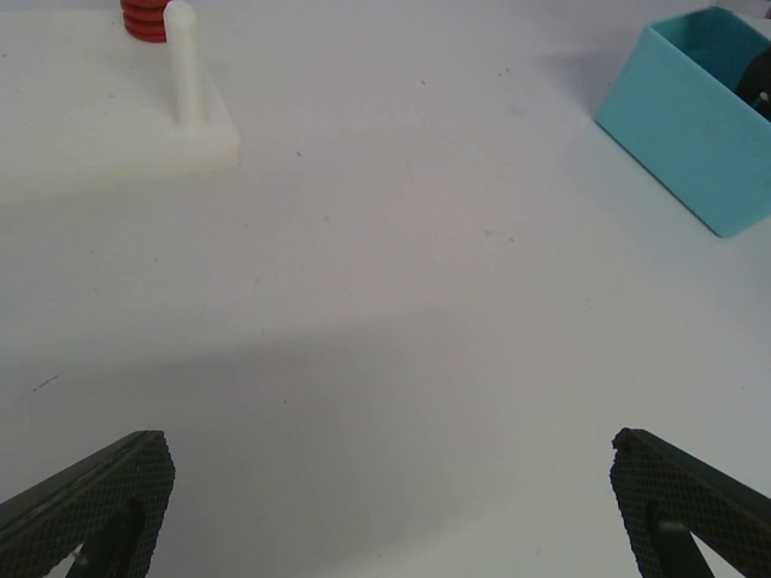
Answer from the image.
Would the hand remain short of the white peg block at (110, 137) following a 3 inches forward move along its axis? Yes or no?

Yes

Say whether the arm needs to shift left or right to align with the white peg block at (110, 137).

left

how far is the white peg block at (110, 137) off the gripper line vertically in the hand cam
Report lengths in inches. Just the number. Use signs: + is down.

-1.7

